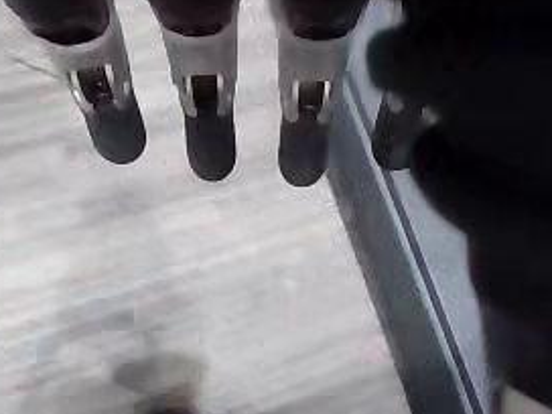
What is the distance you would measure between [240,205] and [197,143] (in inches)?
17.48

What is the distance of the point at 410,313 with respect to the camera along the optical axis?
1.811ft

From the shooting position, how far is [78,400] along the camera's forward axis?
550mm

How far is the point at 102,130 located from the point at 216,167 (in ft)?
0.124

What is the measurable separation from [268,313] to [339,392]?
10.6 cm

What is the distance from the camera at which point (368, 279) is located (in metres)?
0.628

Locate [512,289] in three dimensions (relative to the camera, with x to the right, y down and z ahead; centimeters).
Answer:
(2.8, 1.0, 7.2)

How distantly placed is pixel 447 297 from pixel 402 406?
148mm

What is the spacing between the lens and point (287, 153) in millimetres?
185

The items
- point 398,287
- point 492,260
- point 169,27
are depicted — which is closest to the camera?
point 492,260

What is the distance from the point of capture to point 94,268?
58.7cm

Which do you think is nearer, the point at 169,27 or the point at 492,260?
the point at 492,260

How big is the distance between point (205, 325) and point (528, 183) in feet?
1.786

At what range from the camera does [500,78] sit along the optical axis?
2.43 inches

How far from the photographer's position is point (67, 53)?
0.459 feet

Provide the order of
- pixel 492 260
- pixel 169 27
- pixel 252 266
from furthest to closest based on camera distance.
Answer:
1. pixel 252 266
2. pixel 169 27
3. pixel 492 260

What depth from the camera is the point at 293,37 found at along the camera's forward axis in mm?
142

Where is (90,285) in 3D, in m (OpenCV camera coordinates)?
(-0.176, 0.074, 0.582)

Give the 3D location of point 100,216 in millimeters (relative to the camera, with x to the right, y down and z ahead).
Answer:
(-169, 10, 603)

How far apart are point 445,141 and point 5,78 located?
628mm

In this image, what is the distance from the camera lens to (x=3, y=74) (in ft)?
2.056

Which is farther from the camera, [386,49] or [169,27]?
[169,27]

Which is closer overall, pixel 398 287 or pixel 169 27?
pixel 169 27
